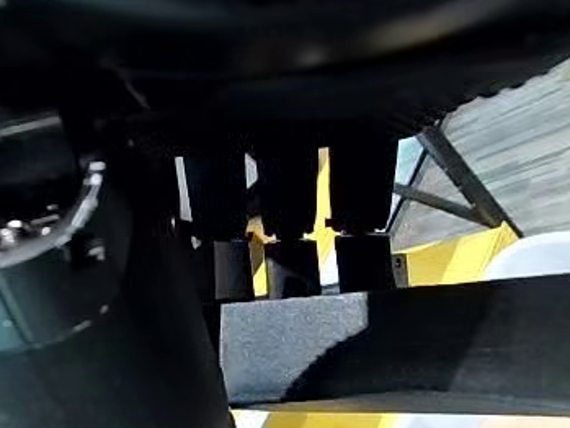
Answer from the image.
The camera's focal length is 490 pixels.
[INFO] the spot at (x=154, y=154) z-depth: 7.1 cm
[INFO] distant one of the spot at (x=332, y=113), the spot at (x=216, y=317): the spot at (x=216, y=317)
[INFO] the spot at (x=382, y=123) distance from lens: 7.7 cm
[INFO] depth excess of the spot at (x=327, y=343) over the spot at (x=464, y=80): 3.3 cm
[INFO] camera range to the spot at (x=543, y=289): 9.6 cm
